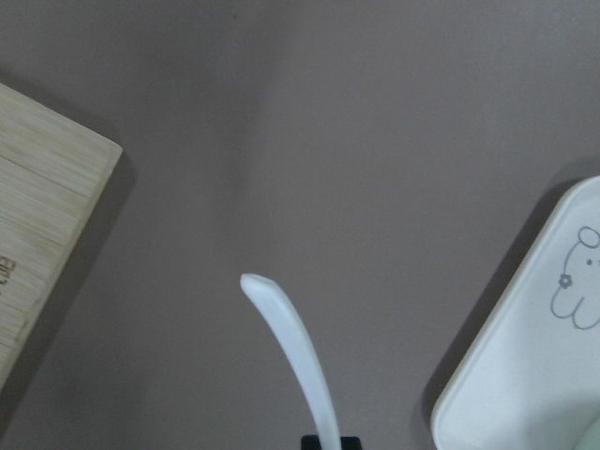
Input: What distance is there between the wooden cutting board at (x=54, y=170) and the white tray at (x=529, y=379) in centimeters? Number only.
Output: 33.3
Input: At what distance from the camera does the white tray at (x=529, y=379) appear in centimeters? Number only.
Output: 30.2
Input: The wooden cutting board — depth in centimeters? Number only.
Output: 24.7
